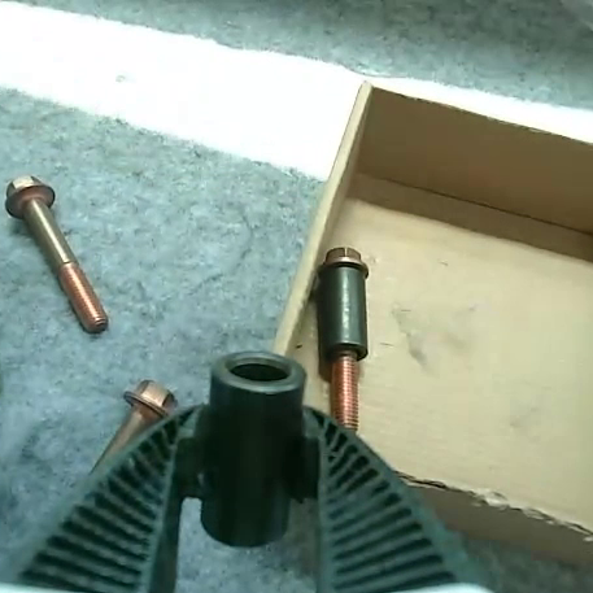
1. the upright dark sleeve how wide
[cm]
2.1 cm
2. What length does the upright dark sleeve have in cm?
3.9 cm
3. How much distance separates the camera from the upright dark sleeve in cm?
11.4 cm
